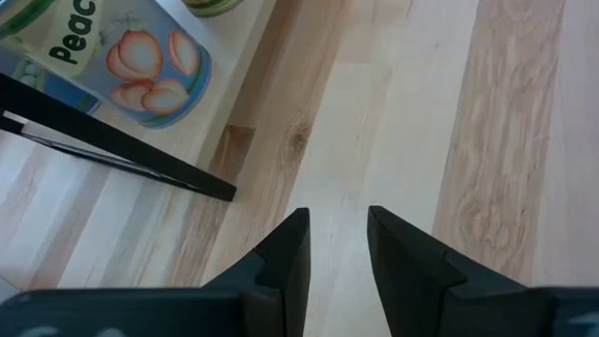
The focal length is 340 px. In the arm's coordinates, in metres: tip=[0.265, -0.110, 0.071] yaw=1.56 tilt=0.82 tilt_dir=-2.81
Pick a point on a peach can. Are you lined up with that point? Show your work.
Peach can: pixel (82, 21)
Where the gripper would land if it went straight down: (378, 257)
Gap right in the picture ~ -0.103 m
Gap up in the picture ~ 0.089 m
Picture right, in the arm's axes = (cos(yaw), sin(yaw)) = (cos(1.56), sin(1.56)) = (0.011, 1.000)
Picture up, in the arm's axes = (-sin(yaw), cos(yaw)) = (-1.000, 0.011)
Move = gap right * picture right + gap up * picture up = -0.103 * (0.011, 1.000) + 0.089 * (-1.000, 0.011) = (-0.090, -0.102) m
Target = tip + move = (0.265, -0.110) + (-0.090, -0.102) = (0.175, -0.212) m
Distance to move = sqrt((-0.090)**2 + (-0.102)**2) = 0.136 m
Lined up (within 0.02 m)? 0.136 >= 0.02, so no
